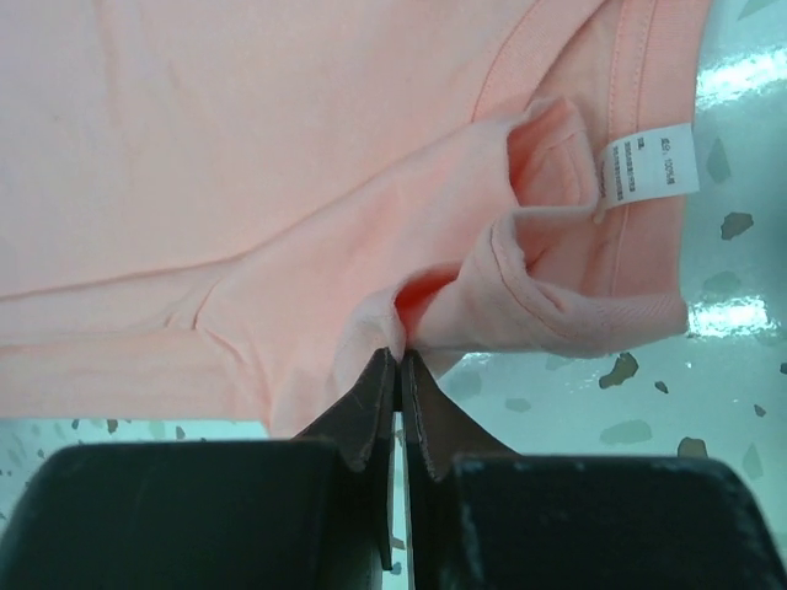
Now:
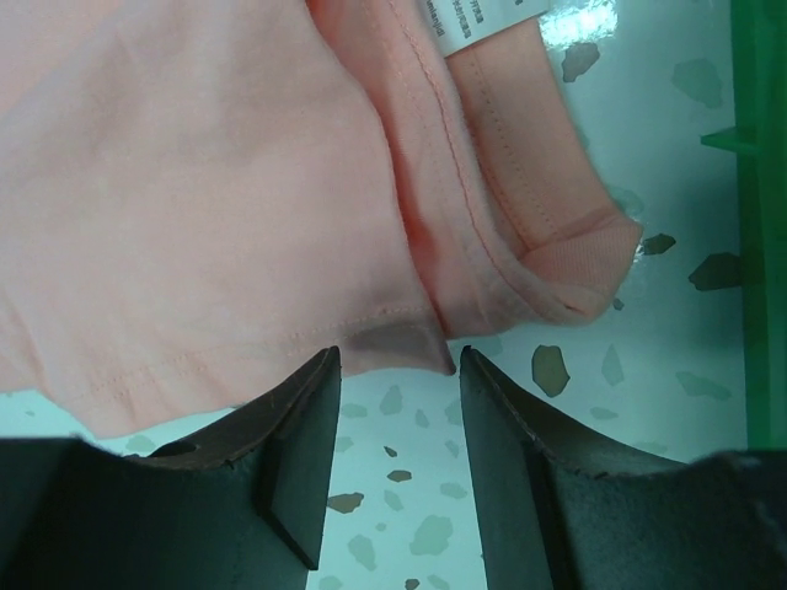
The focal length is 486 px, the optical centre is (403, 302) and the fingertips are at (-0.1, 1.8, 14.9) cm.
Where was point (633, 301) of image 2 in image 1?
[775, 410]
